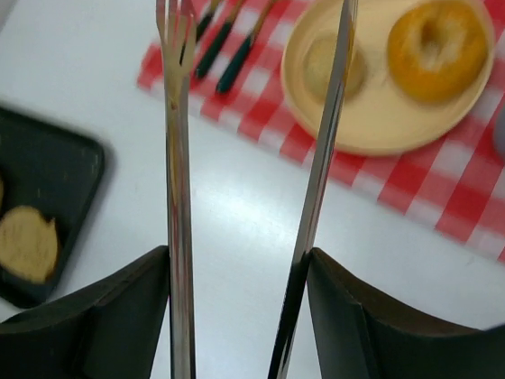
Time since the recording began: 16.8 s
1. Depth of the point near (437, 45) from the viewer? A rough figure will do.
approx. 32 centimeters
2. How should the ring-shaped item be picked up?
Gently, without squashing it
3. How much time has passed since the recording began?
16.8 s
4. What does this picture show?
An open gripper is over a white table with a pale yellow plate of round foods on a red and white checked cloth, some dark-handled utensils, and a black tray at the left.
5. From the tips of the fingers, how far is it to the point near (380, 132)? A rough figure will do.
approx. 26 centimeters
6. Which way is the point near (437, 45) from the fingertips, left or right, and how far? A rough figure will do.
right 17 centimeters
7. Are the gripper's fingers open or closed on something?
Open, holding nothing
